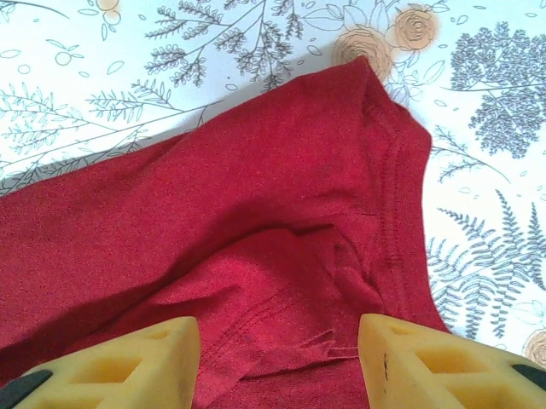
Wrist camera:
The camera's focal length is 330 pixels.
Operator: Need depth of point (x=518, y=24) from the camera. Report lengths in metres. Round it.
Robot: About 0.22 metres from the camera.
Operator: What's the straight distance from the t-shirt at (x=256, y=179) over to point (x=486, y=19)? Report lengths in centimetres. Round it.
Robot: Straight line: 19 centimetres.
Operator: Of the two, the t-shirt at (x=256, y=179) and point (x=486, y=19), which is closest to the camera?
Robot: Going with the t-shirt at (x=256, y=179).
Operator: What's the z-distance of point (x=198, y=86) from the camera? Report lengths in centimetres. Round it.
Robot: Maybe 20 centimetres.
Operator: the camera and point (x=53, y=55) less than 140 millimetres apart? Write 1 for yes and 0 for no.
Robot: 0
